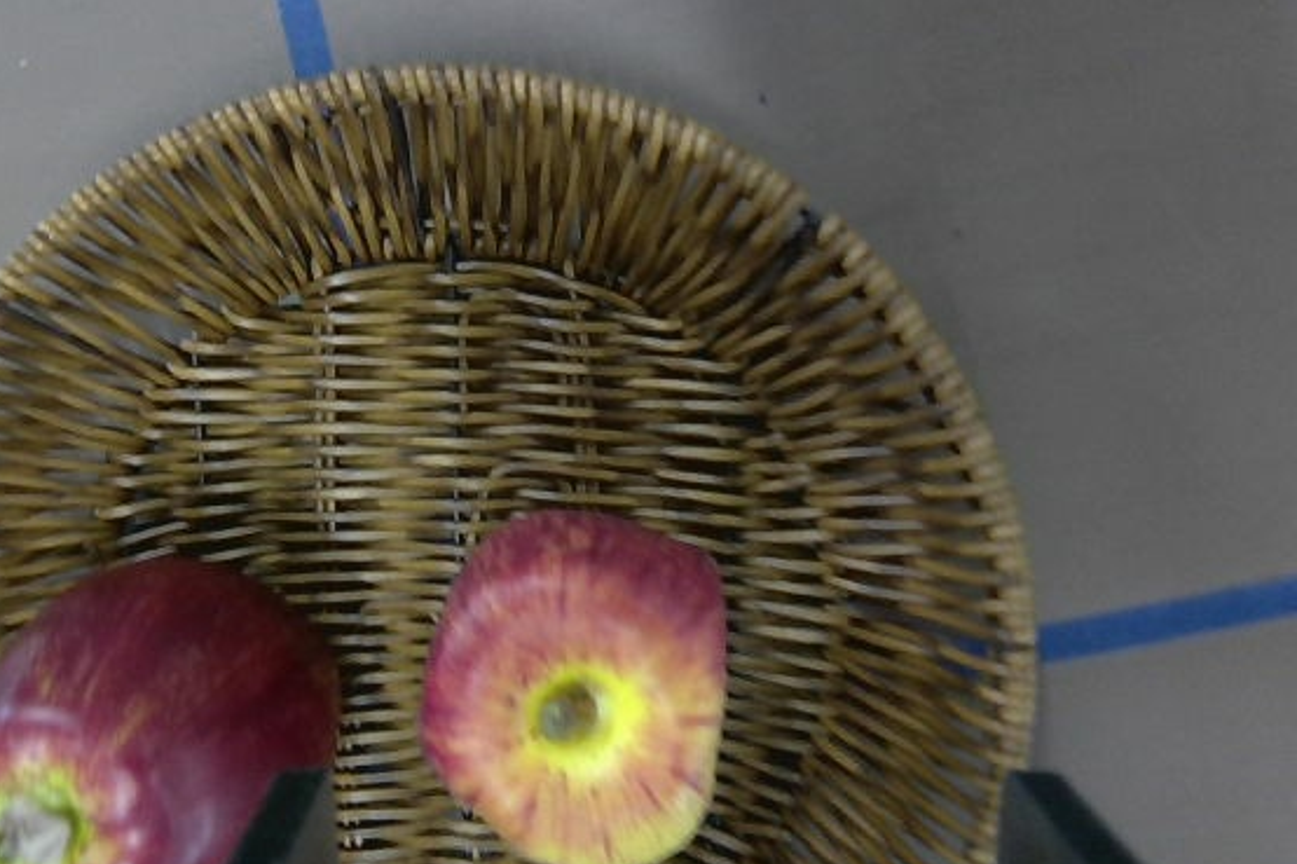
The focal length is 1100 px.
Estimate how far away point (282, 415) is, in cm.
28.2
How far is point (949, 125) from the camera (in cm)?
26.4
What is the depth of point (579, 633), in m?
0.222
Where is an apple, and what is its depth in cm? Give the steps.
Position in the image: (577, 654)
Opposite edges: (424, 674), (722, 711)
Span in the image = sqrt((722 - 424)^2 + (711 - 674)^2) = 300 px
Real span: about 6.3 cm
Distance = focal length * real span / span in the image = 1100 * 6.3 / 300 = 23.1 cm
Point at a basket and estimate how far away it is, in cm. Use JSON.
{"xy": [373, 314], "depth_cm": 27.5}
